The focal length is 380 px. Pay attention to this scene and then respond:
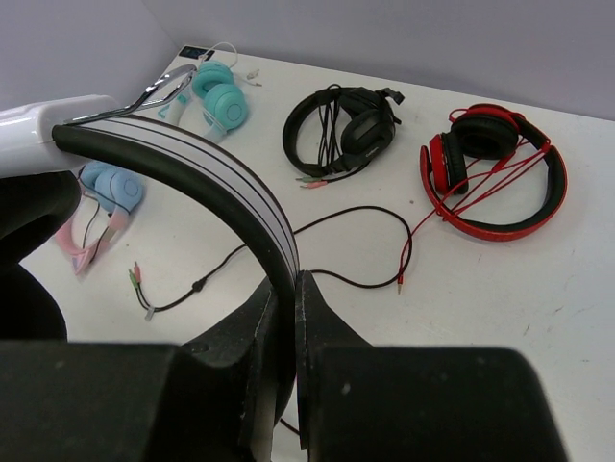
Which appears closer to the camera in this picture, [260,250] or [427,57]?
[260,250]

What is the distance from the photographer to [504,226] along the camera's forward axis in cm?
47.5

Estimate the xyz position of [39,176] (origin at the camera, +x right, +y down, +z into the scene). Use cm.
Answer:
(-8.6, -1.9, 12.0)

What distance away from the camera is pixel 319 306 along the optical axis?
0.341 feet

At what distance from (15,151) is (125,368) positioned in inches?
3.55

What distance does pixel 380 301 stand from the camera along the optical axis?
521 millimetres

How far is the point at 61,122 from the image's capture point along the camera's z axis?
96 millimetres

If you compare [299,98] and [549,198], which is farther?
[299,98]

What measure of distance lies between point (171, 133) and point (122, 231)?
0.715m

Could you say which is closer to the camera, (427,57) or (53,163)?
(53,163)

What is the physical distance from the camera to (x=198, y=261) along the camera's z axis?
0.649 metres

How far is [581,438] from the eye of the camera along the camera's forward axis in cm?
39.2

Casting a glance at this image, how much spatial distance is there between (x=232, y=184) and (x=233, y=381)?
69mm

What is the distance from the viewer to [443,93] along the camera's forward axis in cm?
63.1

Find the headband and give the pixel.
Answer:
[221, 183]

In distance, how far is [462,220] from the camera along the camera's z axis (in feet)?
1.602

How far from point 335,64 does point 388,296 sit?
0.470m

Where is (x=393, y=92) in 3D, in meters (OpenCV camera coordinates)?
(0.122, -0.205, 0.534)
